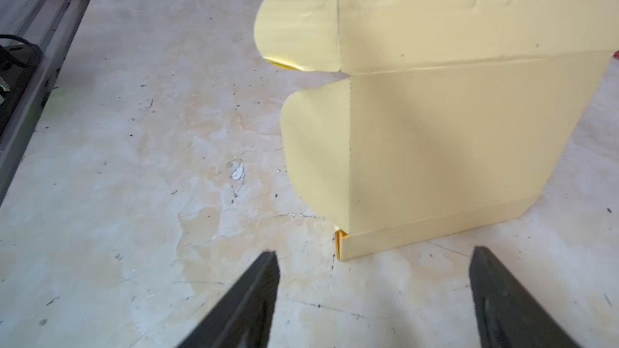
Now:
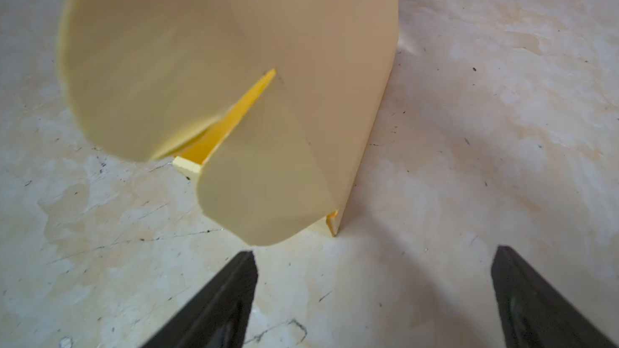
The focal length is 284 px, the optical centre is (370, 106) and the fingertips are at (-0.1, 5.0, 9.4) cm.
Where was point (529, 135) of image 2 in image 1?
out of view
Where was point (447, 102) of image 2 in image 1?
[580, 241]
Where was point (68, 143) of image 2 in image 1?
[211, 164]
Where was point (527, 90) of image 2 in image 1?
out of view
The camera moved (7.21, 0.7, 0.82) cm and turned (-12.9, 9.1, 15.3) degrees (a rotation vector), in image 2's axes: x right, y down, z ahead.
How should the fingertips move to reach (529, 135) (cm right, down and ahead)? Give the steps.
In image 1: out of view, so can't triangulate
Depth ≈ 23.2 cm
Right of the camera ≈ 12.9 cm
Down from the camera ≈ 2.2 cm
Offset = (right, down, depth) - fingertips = (12.9, 2.2, 23.2) - (-0.1, 5.0, 9.4) = (13.0, -2.8, 13.8) cm
Would closing now pinch that exact spot? no
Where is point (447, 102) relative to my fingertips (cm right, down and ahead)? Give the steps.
In image 1: (580, 241)
Lens distortion: small
Corrected for the turn = (580, 241) rotated by (12.9, -9.1, -15.3) degrees = (524, 116)
Disparity in x = 524 - 447 = 77 px
Pixels from centre = 524 - 370 = 154 px
Depth = (focal length · move right - pixels from centre · move ahead) / disparity = (284 · 7.21 - 154 · 0.82) / 77 = (2047.64 - 126.28) / 77 = 1921.36 / 77 = 25.0 cm
Right of the camera = (x - centre x) · depth / focal length = (447 - 370) · 25.0 / 284 = 6.8 cm
Down from the camera = (y - centre y) · depth / focal length = (102 - 106) · 25.0 / 284 = -0.4 cm
Offset = (right, down, depth) - fingertips = (6.8, -0.4, 25.0) - (-0.1, 5.0, 9.4) = (6.9, -5.4, 15.6) cm
Would closing now pinch that exact spot? no
